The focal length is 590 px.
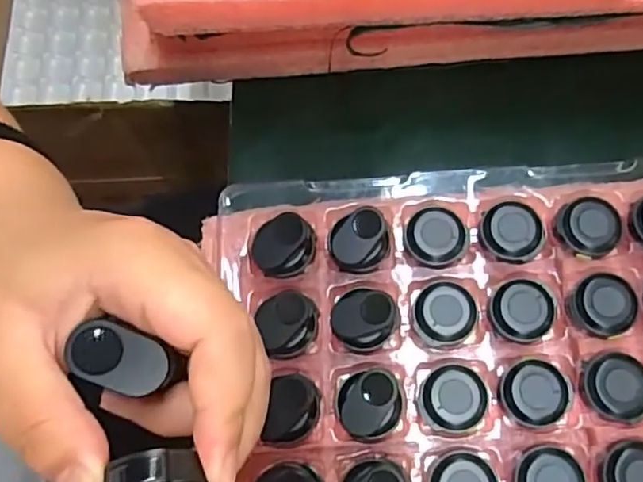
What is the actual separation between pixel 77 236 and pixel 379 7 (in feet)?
0.531

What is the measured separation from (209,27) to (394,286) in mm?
146

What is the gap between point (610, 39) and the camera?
1.071ft

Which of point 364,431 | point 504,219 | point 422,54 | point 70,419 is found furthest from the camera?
point 422,54

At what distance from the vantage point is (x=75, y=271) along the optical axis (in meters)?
0.172

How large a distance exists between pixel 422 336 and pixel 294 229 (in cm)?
7.6

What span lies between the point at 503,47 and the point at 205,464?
27.6cm

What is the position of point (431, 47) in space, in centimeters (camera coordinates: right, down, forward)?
(6.2, -10.9, 33.2)

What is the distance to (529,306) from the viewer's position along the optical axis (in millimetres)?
264

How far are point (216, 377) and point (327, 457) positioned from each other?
111 mm

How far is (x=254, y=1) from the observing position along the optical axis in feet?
0.845

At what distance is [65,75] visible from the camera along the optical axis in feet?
2.826

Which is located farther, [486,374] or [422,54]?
[422,54]

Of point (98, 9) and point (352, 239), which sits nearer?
point (352, 239)

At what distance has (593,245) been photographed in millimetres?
272

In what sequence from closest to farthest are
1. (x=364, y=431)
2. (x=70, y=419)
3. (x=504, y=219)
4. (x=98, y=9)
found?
1. (x=70, y=419)
2. (x=364, y=431)
3. (x=504, y=219)
4. (x=98, y=9)

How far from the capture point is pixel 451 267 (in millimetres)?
274

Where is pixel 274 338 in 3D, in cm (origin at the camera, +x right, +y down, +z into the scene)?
(-2.0, 4.3, 26.2)

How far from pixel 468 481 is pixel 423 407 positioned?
0.035 metres

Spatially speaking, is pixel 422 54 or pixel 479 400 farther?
pixel 422 54

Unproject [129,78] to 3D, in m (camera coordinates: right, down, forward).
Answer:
(-0.111, -0.095, 0.354)

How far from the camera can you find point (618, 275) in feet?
0.869

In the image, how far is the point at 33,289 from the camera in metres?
0.174
